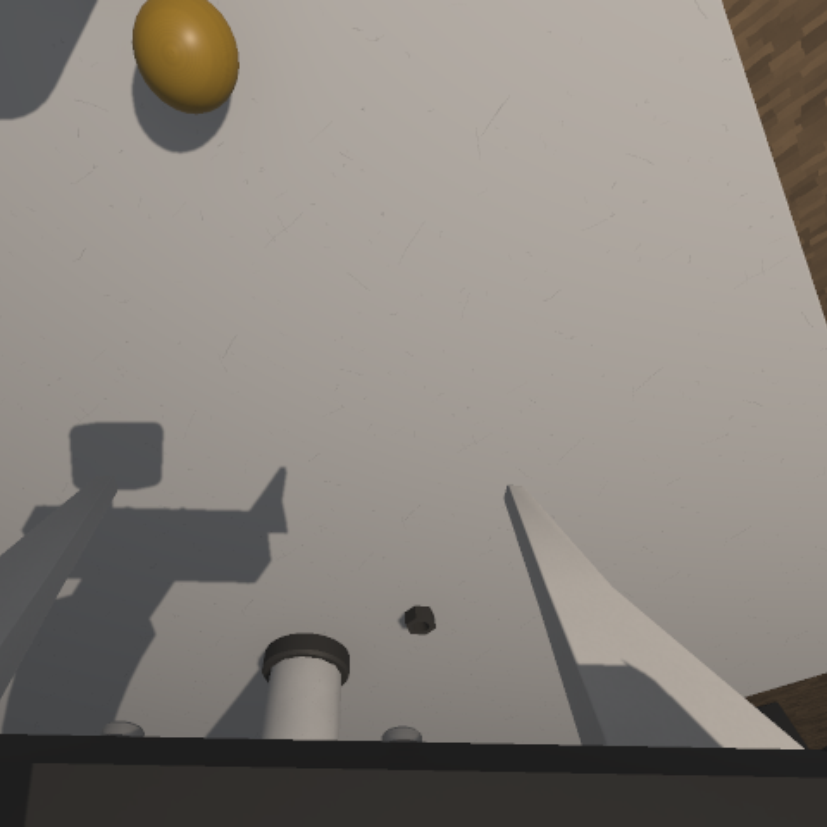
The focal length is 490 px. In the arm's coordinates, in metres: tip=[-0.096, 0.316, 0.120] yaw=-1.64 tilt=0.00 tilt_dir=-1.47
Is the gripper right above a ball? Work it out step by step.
Ball: pixel (186, 54)
Going straight down, the gripper lands at: (339, 257)
Offset right in the image ≈ -0.057 m
Offset up in the image ≈ 0.091 m
Image right, in the arm's axes = (cos(yaw), sin(yaw)) = (cos(-1.64), sin(-1.64)) = (-0.069, -0.998)
Image up, in the arm's axes = (-sin(yaw), cos(yaw)) = (0.998, -0.069)
Move = offset right × image right + offset up × image up = -0.057 × (-0.069, -0.998) + 0.091 × (0.998, -0.069) = (0.095, 0.051) m
Target = tip + move = (-0.096, 0.316) + (0.095, 0.051) = (-0.001, 0.367) m
Distance to move = √(0.095² + 0.051²) = 0.108 m
Lined up (within 0.02 m)? 0.108 ≥ 0.02, so no
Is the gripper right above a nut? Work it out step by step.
Nut: pixel (419, 621)
Going straight down, the gripper lands at: (339, 257)
Offset right in the image ≈ 0.077 m
Offset up in the image ≈ -0.331 m
Image right, in the arm's axes = (cos(yaw), sin(yaw)) = (cos(-1.64), sin(-1.64)) = (-0.069, -0.998)
Image up, in the arm's axes = (-sin(yaw), cos(yaw)) = (0.998, -0.069)
Move = offset right × image right + offset up × image up = 0.077 × (-0.069, -0.998) + (-0.331) × (0.998, -0.069) = (-0.336, -0.054) m
Target = tip + move = (-0.096, 0.316) + (-0.336, -0.054) = (-0.432, 0.262) m
Distance to move = √((-0.336)² + (-0.054)²) = 0.340 m
Lined up (within 0.02 m)? 0.340 ≥ 0.02, so no
